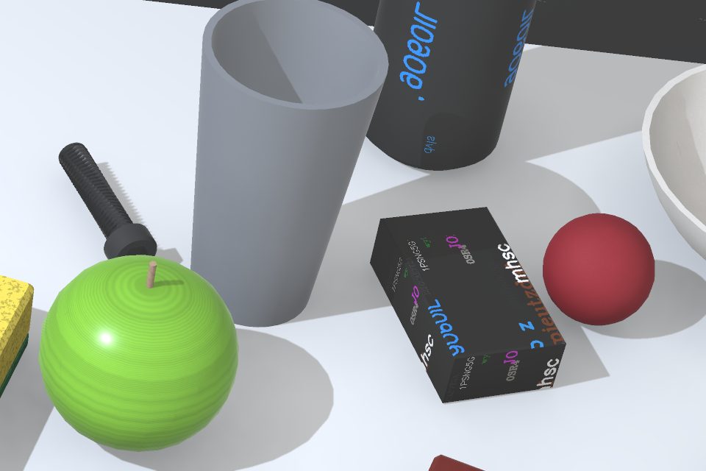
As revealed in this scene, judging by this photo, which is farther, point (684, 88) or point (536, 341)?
point (684, 88)

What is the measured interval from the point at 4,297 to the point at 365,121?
0.14 m

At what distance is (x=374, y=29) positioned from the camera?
3.114 feet

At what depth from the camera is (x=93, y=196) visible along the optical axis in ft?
2.95

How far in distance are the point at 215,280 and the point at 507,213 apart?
5.68 inches

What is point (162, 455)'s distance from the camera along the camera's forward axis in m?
0.82

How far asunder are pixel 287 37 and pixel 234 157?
0.189 ft

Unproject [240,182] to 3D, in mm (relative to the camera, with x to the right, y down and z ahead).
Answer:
(-39, -18, 829)

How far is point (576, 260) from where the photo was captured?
88.6cm

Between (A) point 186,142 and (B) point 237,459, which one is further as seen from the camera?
(A) point 186,142

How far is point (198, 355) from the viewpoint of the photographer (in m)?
0.79

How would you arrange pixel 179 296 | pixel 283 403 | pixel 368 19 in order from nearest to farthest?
1. pixel 179 296
2. pixel 283 403
3. pixel 368 19

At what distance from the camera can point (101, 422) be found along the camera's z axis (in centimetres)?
79.0

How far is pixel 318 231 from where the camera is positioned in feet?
2.80

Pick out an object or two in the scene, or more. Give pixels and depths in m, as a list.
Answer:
- bolt (105, 205): 0.894 m
- box (466, 304): 0.872 m

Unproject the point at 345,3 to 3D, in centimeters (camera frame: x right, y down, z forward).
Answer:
(-0.4, -11.8, 120.2)

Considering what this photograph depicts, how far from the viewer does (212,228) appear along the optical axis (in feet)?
2.80

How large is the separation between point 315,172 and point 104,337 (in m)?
0.10
